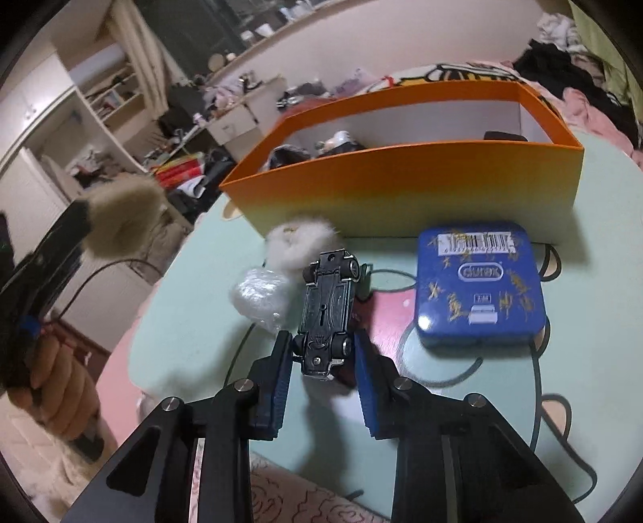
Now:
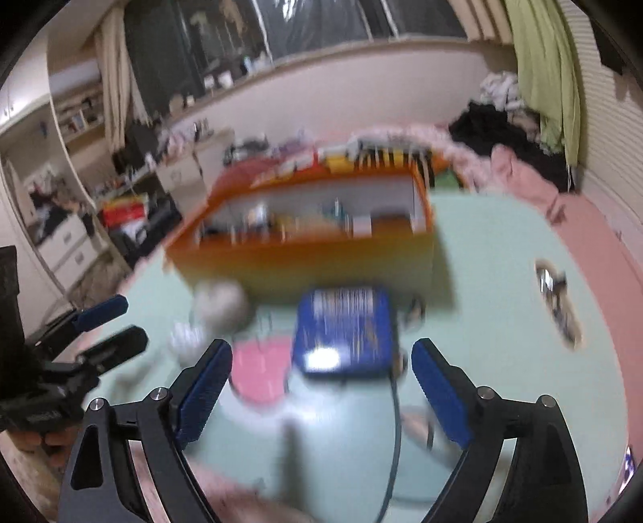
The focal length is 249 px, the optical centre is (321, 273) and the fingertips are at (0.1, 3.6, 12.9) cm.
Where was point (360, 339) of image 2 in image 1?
[507, 293]
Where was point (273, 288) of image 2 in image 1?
[371, 230]
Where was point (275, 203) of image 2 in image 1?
[357, 126]
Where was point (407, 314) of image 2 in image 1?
[544, 266]
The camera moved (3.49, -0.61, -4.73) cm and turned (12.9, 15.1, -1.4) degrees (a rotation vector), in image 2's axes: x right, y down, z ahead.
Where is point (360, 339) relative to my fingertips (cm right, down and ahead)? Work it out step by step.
Same point in image 1: (507, 293)
Lens distortion: too large to triangulate
Depth by eye: about 14.8 cm
Right of the camera: about 2.4 cm
Down from the camera: about 4.1 cm
Offset = (right, down, depth) - fingertips = (2.4, 4.1, 14.8) - (0.1, 3.6, 12.9) = (2.3, 0.5, 1.9) cm
Between the fingers? no
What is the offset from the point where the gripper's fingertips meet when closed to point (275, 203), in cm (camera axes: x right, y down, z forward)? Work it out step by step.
Same point in image 1: (357, 126)
Lens distortion: too large to triangulate
Depth by eye: about 29.0 cm
Right of the camera: about -5.5 cm
Down from the camera: about -8.4 cm
Offset = (right, down, depth) - fingertips = (-5.5, -8.4, 29.0) - (0.1, 3.6, 12.9) = (-5.6, -12.0, 16.1) cm
Between the fingers? no
